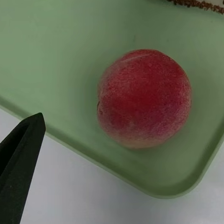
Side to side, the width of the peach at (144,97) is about 6 cm.
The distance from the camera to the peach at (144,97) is 17 cm.
